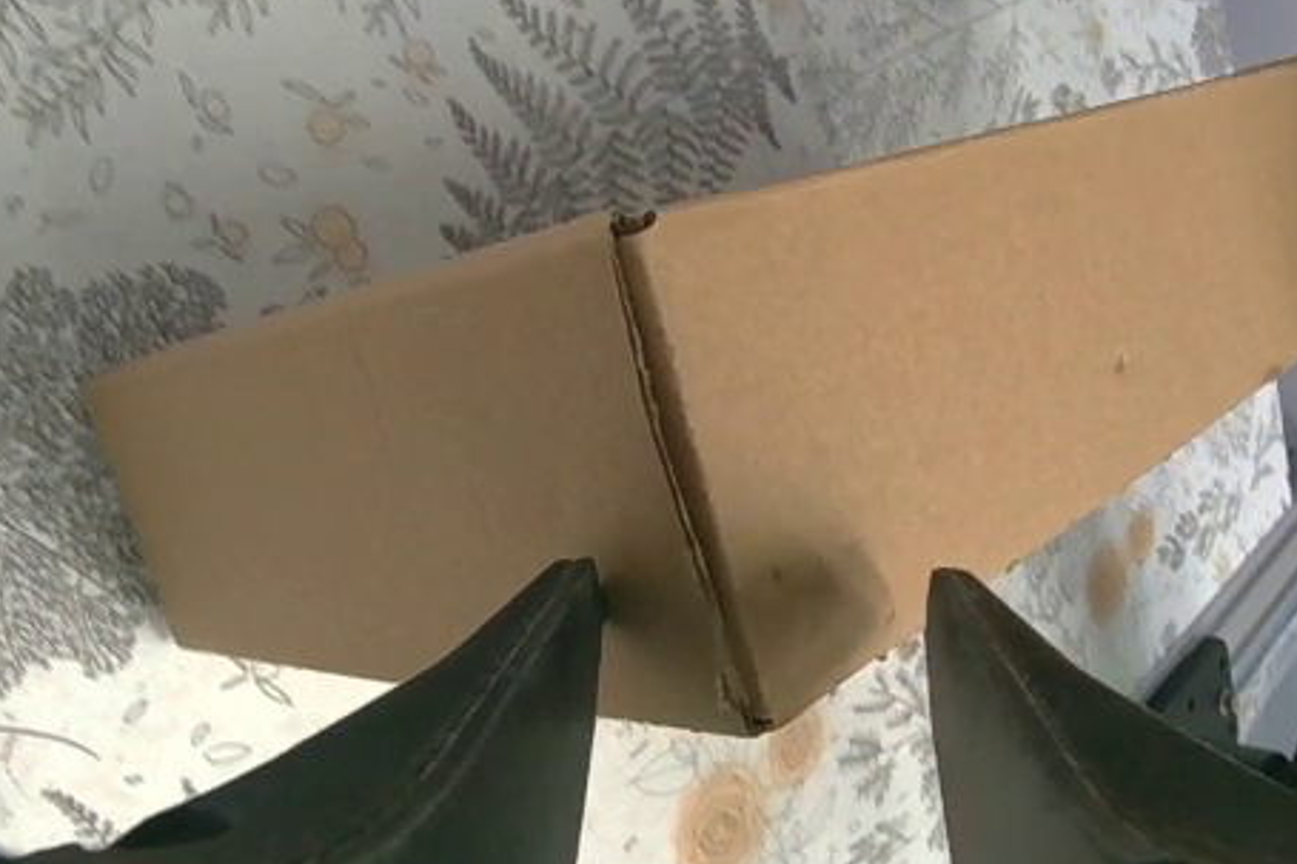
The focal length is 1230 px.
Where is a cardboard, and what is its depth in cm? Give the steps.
Location: (793, 392)
Edges: (725, 197), (836, 683)
Size in the image = √((836 − 725)² + (683 − 197)²) = 499 px
True size ≈ 6.0 cm
Distance from the camera = focal length × true size / size in the image = 1230 × 6.0 / 499 = 14.8 cm
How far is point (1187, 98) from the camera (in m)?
0.226
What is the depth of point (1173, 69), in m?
0.628
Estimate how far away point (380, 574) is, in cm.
19.2
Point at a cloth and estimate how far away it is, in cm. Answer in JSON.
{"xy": [104, 35], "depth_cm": 25.7}
